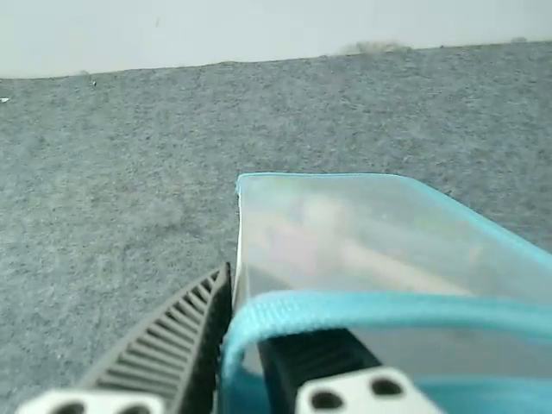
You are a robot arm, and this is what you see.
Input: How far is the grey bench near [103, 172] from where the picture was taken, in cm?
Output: Roughly 35.6 centimeters.
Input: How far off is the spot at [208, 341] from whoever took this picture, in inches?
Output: It's about 3.7 inches away.
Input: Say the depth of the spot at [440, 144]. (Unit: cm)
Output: Its depth is about 33.9 centimeters.
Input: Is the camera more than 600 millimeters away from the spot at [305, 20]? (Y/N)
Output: N
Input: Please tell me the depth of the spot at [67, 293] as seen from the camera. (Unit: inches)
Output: Roughly 10.5 inches.
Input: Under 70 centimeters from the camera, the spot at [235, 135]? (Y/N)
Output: Y
